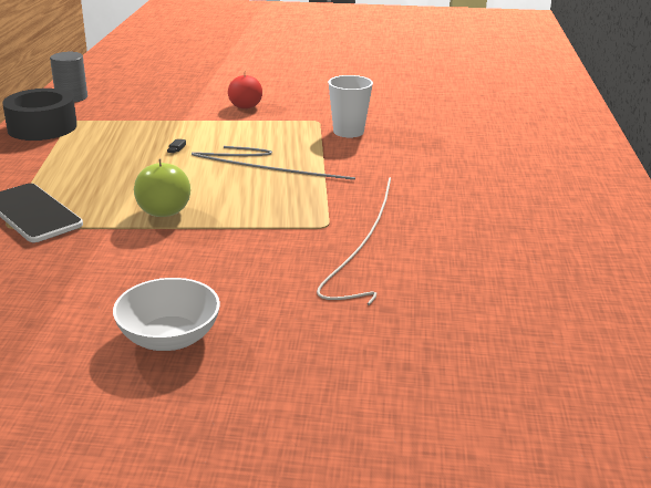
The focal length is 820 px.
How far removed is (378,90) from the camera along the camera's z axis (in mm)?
1499

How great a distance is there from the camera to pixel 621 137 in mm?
1320

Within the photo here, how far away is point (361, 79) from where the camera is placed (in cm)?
130.4

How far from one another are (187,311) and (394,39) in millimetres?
1108

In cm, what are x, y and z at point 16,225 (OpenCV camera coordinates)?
(-38.5, -2.3, 100.8)

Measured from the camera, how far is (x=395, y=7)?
204.3cm

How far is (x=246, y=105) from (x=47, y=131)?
32.9 centimetres

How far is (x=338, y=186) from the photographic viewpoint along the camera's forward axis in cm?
114.6

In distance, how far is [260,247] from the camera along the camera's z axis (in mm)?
995

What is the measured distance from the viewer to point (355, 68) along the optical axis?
1611 mm

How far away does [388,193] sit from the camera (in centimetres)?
112.6

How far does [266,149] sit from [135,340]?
1.702 feet

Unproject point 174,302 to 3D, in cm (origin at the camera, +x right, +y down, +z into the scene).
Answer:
(-15.9, 6.2, 86.3)

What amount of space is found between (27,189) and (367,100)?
52.3cm

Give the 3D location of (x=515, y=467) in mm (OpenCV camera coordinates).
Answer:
(156, 184, 691)

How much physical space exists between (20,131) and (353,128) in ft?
1.70

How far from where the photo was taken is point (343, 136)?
1.30 meters

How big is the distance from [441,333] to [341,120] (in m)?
0.53
